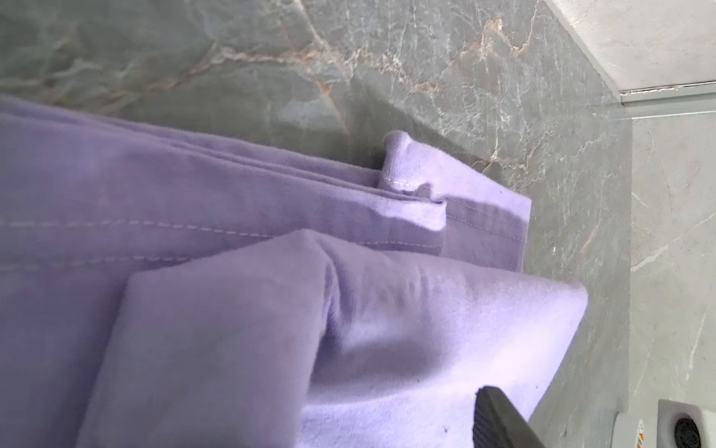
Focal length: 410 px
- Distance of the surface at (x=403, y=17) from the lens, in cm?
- 14.6 cm
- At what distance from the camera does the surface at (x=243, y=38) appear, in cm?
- 9.8 cm
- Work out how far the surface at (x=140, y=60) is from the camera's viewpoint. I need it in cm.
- 8.2 cm
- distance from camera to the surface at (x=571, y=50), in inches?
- 12.5 in
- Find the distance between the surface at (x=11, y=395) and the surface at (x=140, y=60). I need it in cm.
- 5.9 cm
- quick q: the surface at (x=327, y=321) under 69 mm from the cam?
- Nope
